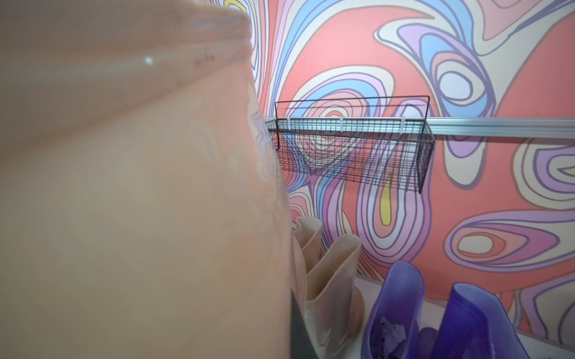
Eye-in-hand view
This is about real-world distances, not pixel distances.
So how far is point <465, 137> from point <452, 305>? 33.5 centimeters
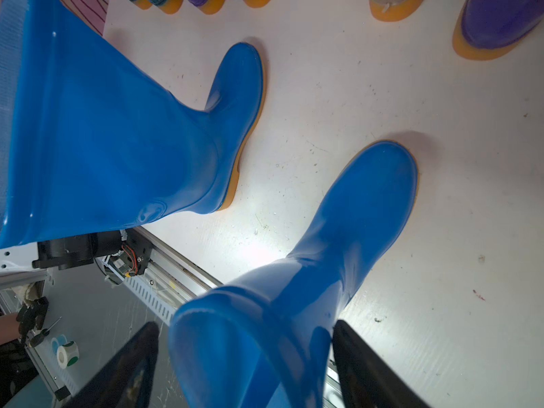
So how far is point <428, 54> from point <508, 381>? 33.0 centimeters
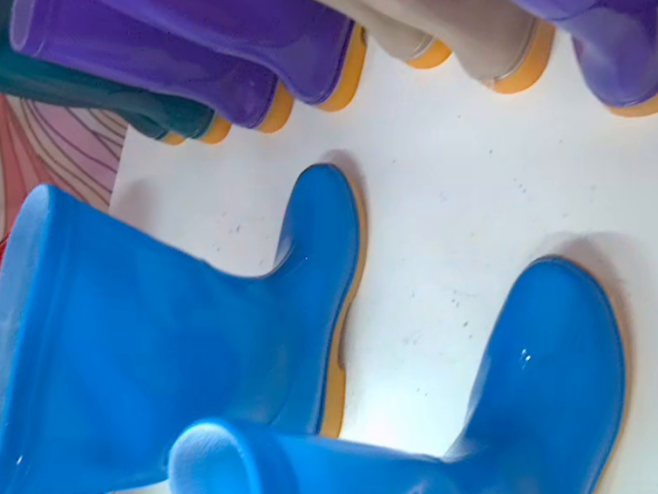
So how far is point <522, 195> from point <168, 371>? 27.8 centimeters
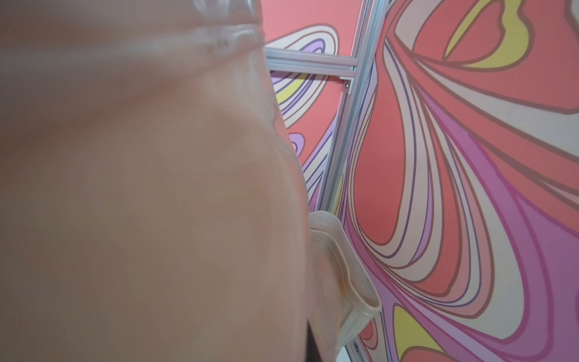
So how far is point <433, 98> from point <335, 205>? 35.4 centimeters
